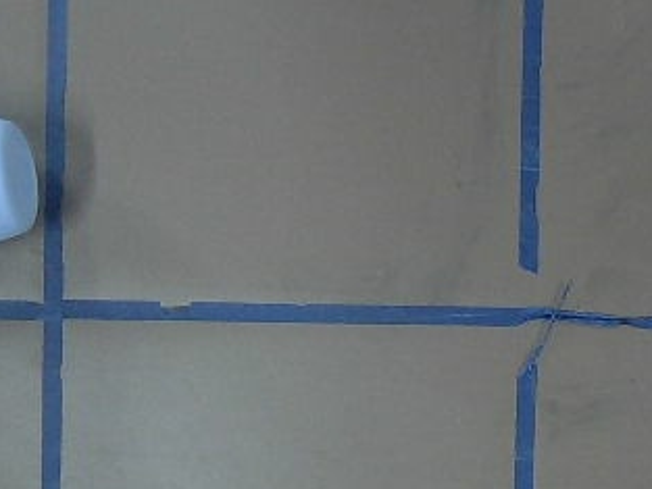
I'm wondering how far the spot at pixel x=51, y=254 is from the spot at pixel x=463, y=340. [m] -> 0.218 meters
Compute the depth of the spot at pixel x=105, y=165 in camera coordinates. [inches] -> 20.8 inches
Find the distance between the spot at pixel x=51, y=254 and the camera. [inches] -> 20.8 inches
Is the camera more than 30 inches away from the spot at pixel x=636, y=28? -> no
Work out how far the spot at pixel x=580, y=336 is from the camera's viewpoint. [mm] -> 493 millimeters
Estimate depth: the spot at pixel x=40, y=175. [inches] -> 20.9 inches
